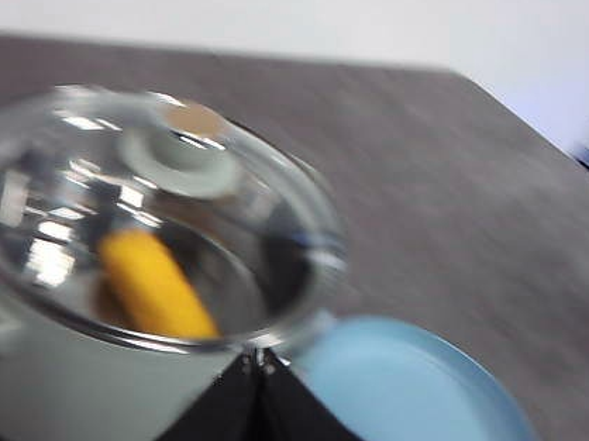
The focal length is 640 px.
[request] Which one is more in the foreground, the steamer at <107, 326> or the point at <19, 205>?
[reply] Out of the steamer at <107, 326> and the point at <19, 205>, closest to the camera is the steamer at <107, 326>.
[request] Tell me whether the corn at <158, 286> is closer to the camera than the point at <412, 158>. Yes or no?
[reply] Yes.
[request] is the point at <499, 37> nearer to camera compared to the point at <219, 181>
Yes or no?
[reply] No.
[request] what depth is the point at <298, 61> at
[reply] The camera is separated from the point at <298, 61> by 0.997 m.
